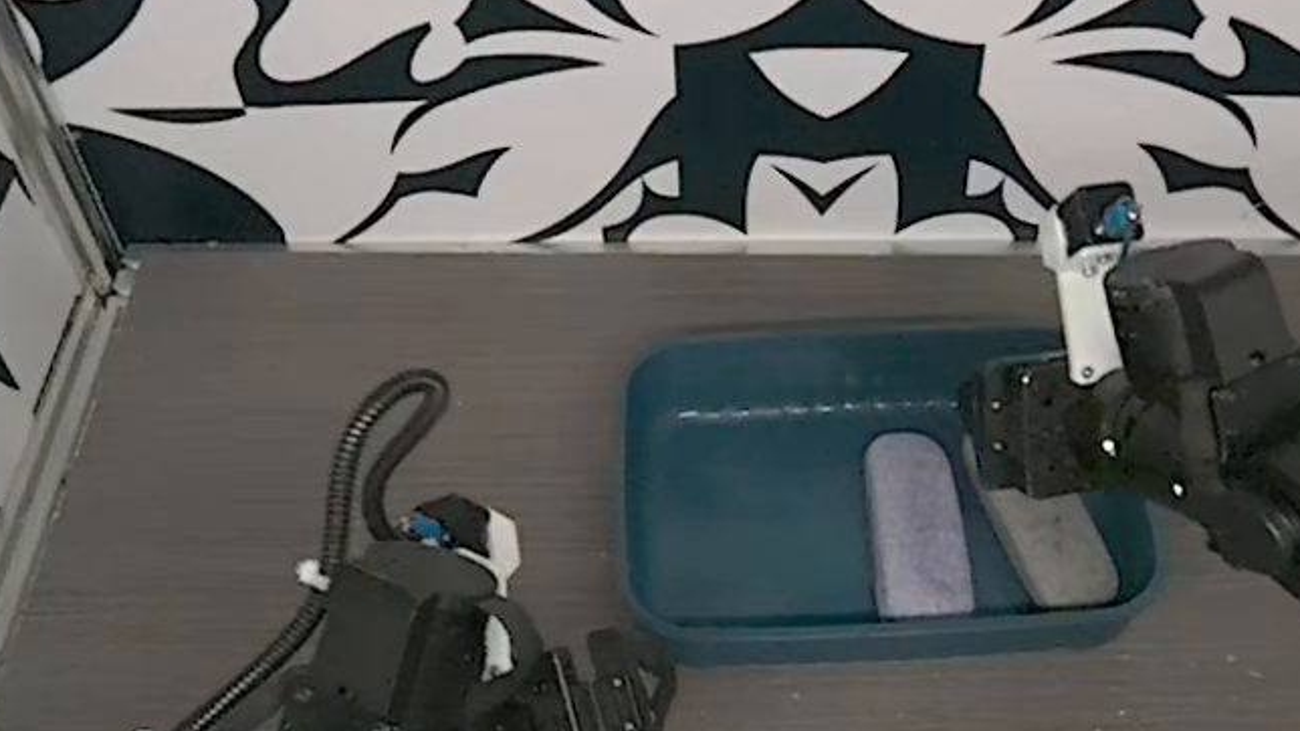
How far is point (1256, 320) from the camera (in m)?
0.620
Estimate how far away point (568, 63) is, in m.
1.133
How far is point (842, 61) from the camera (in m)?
1.145
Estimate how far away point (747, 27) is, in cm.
112.0
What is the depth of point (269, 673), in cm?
61.1
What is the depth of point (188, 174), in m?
1.216
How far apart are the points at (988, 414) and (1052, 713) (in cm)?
31.4
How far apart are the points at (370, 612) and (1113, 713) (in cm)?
55.7
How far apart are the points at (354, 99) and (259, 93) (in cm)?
7.2
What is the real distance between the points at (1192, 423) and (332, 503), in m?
0.345
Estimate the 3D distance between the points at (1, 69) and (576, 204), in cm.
42.9
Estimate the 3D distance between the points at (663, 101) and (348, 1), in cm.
24.1
